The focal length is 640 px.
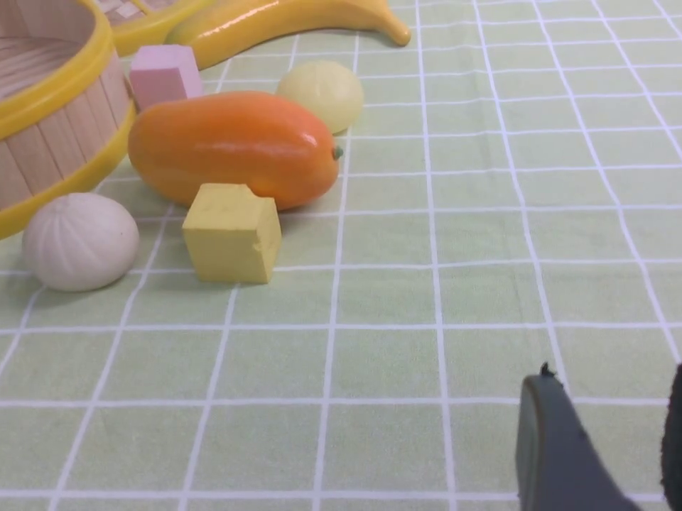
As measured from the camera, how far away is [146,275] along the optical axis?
32.4 centimetres

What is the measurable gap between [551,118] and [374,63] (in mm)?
140

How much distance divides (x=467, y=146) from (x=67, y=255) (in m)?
0.228

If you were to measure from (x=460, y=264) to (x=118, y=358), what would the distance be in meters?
0.164

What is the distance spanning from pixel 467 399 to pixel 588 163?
0.588 feet

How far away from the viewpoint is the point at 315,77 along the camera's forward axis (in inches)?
15.52

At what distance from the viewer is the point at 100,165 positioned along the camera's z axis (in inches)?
15.11

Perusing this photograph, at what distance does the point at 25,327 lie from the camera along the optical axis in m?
0.305

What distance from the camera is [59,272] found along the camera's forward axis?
0.994ft

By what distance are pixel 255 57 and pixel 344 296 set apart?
0.261m

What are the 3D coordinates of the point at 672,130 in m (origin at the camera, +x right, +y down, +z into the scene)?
(0.197, -0.075, 0.381)

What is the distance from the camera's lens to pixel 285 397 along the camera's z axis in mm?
264

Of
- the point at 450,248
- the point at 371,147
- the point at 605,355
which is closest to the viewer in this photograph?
the point at 605,355

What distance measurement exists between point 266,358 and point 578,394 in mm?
130

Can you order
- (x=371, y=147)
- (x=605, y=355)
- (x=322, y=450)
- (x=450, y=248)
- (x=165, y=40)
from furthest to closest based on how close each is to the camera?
(x=165, y=40)
(x=371, y=147)
(x=450, y=248)
(x=605, y=355)
(x=322, y=450)

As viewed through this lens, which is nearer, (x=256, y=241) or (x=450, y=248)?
(x=256, y=241)

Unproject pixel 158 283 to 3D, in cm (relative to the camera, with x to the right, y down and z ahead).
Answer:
(-8.9, 1.4, 32.0)

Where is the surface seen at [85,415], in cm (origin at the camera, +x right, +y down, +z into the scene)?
(-10.4, 6.6, 26.6)

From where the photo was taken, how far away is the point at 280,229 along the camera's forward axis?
32.9 cm

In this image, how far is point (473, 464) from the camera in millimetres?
236

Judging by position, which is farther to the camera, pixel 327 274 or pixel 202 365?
pixel 327 274

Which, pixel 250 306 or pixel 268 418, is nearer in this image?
pixel 268 418

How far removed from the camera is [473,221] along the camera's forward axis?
335 millimetres
